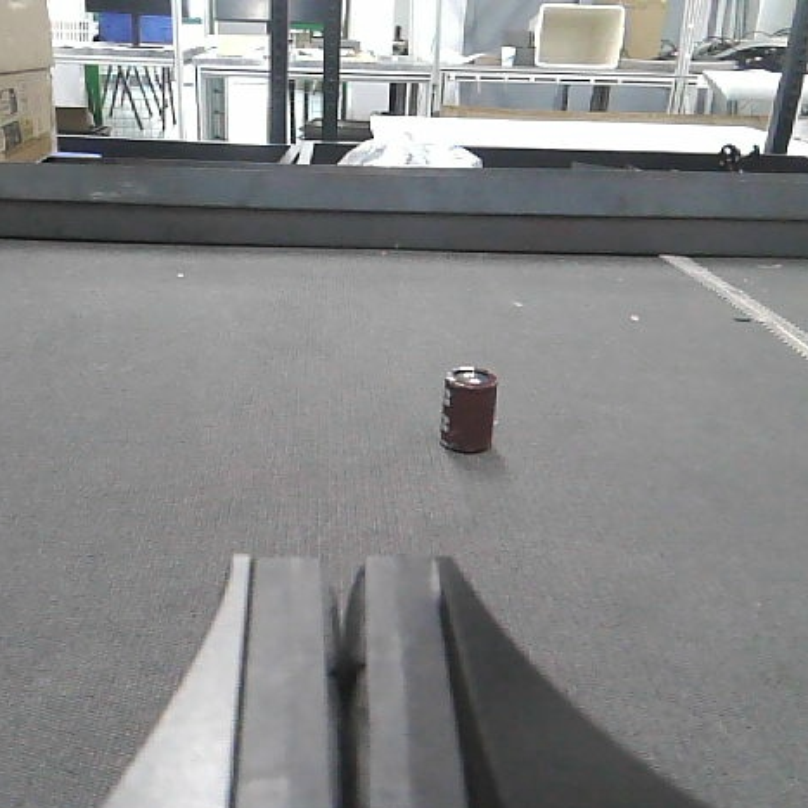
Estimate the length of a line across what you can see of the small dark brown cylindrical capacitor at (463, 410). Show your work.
Physical size ≈ 3.2 cm
Endpoints: (442, 408), (494, 413)
Size in the image = sqrt((494 - 442)^2 + (413 - 408)^2) = 52 px
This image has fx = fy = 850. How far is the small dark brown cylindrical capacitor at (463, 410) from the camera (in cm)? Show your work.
Depth = focal length * physical size / size in the image = 850 * 3.2 / 52 = 52.3 cm
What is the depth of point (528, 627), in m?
0.361
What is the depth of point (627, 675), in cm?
33.5
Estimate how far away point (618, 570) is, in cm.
40.1
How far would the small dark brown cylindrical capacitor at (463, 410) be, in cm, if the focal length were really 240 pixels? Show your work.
Depth = focal length * physical size / size in the image = 240 * 3.2 / 52 = 14.8 cm
